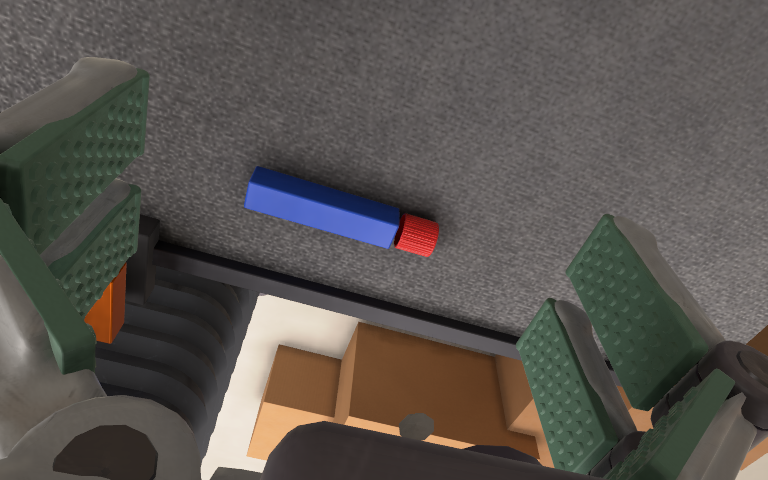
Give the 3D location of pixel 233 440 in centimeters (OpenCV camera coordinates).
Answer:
(-66.4, 88.4, 228.1)

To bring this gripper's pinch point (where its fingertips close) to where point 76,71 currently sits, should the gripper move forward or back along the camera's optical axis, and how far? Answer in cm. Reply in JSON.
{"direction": "back", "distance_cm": 3.4}

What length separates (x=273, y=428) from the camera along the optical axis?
1.779m

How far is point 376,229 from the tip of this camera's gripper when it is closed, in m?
0.341

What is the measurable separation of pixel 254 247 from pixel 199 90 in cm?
16.9

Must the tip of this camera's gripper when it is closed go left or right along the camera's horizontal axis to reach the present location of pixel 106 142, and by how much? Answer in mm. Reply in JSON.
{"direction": "left", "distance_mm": 49}

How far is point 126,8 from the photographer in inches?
15.76

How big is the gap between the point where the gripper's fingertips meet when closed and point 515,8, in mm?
324

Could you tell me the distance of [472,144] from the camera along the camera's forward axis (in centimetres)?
45.9

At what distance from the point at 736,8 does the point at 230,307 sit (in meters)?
0.699

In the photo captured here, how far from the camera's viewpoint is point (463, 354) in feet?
6.058

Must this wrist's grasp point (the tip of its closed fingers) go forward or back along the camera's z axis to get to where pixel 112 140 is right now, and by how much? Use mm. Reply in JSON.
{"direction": "back", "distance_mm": 32}

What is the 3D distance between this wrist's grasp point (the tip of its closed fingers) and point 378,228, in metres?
0.341

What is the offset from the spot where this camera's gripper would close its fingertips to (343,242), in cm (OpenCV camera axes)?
(-3.6, 0.5, 39.3)

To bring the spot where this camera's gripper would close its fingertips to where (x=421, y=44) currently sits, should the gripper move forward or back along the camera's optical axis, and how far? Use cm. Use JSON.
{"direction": "forward", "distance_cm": 27.3}

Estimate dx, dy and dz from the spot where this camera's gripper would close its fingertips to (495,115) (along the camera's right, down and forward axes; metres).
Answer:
(0.100, -0.104, 0.306)

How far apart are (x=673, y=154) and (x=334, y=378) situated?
1568mm

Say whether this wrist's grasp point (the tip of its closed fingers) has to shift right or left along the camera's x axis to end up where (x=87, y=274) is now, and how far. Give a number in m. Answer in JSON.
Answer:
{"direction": "left", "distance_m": 0.058}

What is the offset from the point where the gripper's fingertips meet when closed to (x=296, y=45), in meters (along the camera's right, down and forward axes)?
(-0.065, -0.153, 0.276)

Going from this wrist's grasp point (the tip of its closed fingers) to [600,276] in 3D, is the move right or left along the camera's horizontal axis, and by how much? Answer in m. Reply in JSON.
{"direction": "right", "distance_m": 0.058}
